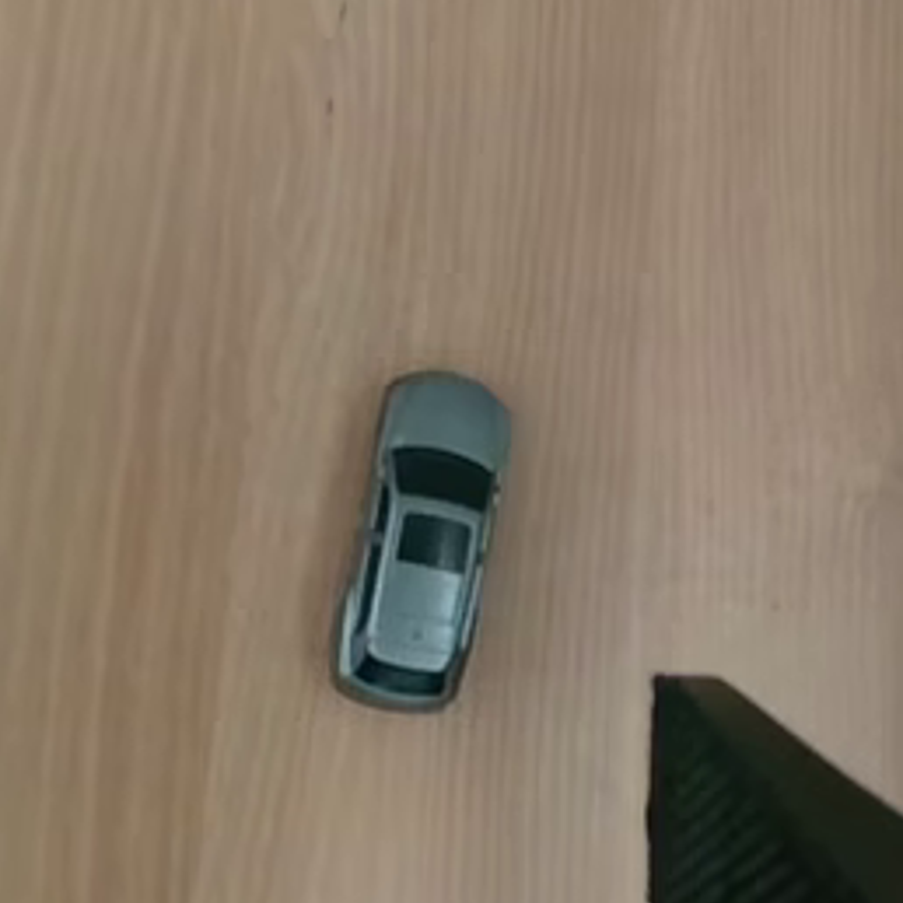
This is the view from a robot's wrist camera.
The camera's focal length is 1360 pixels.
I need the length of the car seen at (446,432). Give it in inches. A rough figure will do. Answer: About 3 in
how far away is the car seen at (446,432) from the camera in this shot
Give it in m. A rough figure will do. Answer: About 0.27 m
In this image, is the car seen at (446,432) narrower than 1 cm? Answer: No
